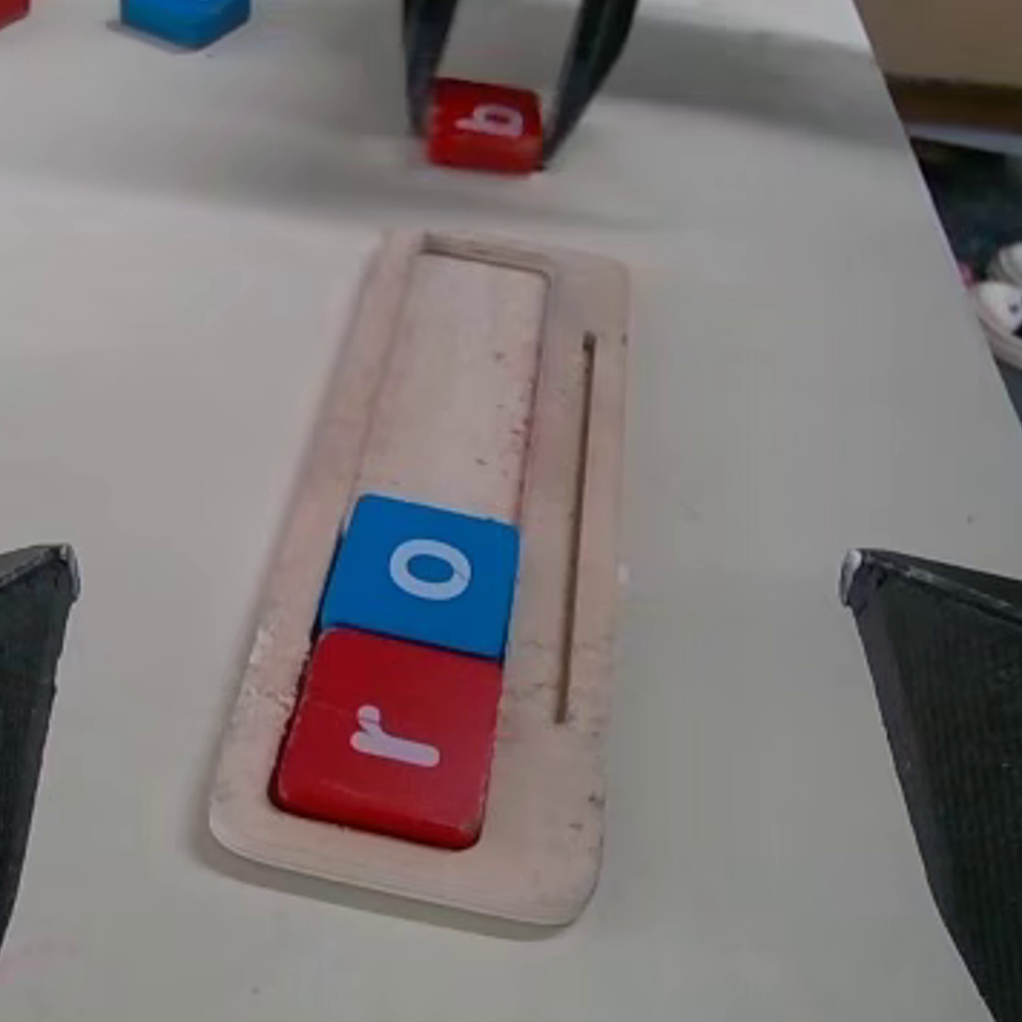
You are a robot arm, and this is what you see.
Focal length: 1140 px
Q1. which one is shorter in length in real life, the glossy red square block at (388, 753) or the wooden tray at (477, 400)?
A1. The glossy red square block.

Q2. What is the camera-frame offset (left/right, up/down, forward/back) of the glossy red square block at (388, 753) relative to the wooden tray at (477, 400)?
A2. Left by 0.020 metres, down by 0.060 metres and back by 0.066 metres.

